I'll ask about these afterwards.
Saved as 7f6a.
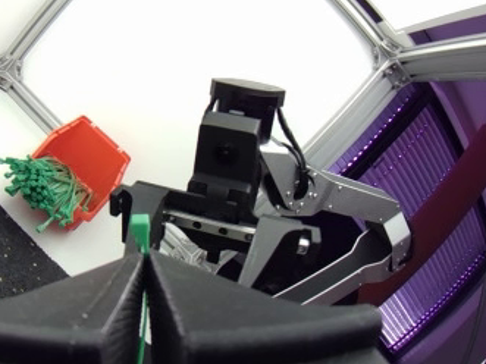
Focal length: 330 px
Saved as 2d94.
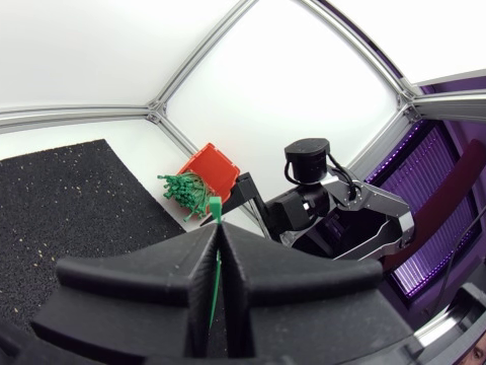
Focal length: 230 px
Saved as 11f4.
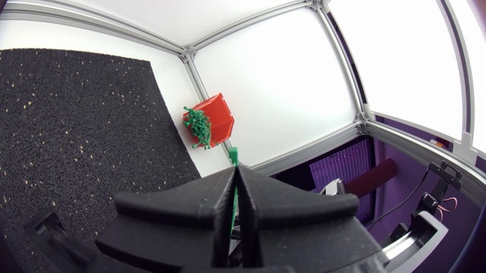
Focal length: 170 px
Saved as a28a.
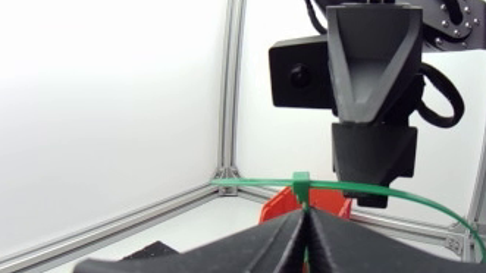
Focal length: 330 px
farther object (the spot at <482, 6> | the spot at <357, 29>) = The spot at <482, 6>.
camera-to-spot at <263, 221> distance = 0.60m.
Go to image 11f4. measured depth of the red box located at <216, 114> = 0.75m.
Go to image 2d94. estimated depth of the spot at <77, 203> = 0.34m.
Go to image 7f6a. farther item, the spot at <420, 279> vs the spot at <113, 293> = The spot at <420, 279>.
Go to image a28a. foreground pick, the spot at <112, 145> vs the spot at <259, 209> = The spot at <112, 145>.
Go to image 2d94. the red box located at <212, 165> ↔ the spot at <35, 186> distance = 0.55m.
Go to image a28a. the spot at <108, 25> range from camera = 0.64m.
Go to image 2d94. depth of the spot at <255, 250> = 0.07m.
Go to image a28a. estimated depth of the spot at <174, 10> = 0.78m.
